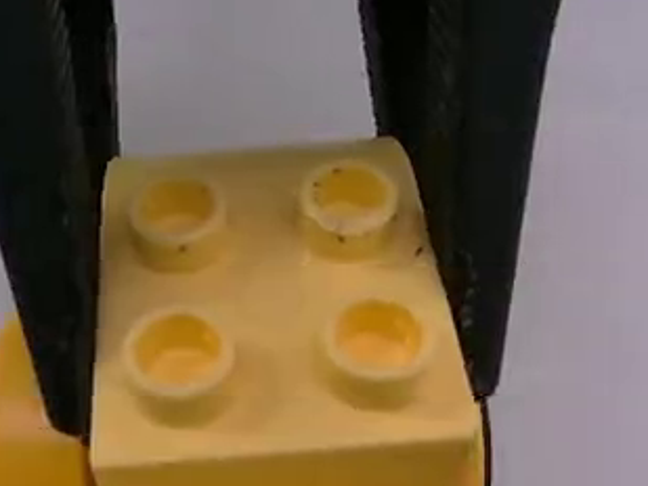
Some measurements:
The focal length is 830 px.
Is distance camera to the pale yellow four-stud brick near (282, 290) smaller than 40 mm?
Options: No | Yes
No
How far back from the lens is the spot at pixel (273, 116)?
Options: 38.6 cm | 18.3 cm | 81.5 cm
18.3 cm
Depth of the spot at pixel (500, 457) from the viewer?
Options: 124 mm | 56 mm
124 mm
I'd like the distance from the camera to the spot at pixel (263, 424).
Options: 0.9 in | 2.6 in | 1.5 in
2.6 in
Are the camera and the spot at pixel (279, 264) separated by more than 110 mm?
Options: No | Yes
No
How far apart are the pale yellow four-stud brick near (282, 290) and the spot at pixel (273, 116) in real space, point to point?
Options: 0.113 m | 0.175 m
0.113 m
